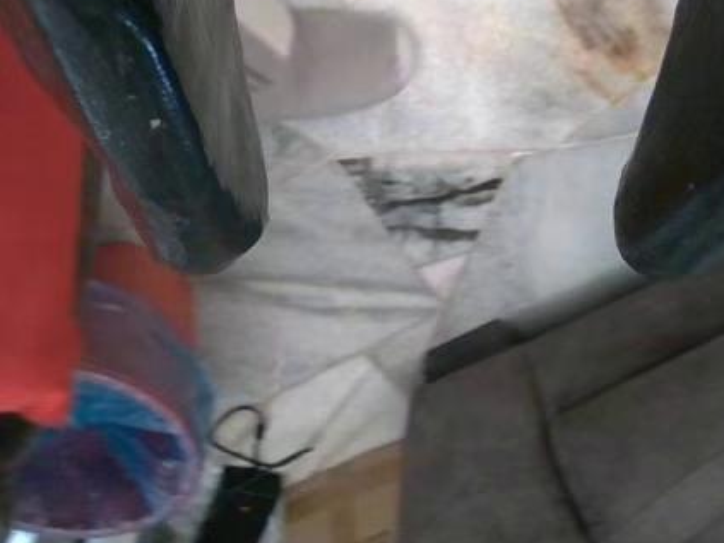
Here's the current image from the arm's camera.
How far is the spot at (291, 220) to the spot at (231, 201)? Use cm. As the crow flies, the spot at (291, 220) to the spot at (231, 201) is 78.0 centimetres.
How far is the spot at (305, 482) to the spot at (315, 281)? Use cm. As the crow flies, the spot at (305, 482) to the spot at (315, 281) is 42.2 centimetres.
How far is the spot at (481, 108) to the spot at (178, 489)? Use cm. As the crow flies, the spot at (481, 108) to the spot at (178, 489) is 54.6 centimetres.
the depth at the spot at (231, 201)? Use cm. The estimated depth of the spot at (231, 201) from the camera is 7.9 centimetres.
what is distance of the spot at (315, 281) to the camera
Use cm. The spot at (315, 281) is at a depth of 91.4 centimetres.
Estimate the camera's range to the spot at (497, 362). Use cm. The spot at (497, 362) is at a depth of 88.5 centimetres.
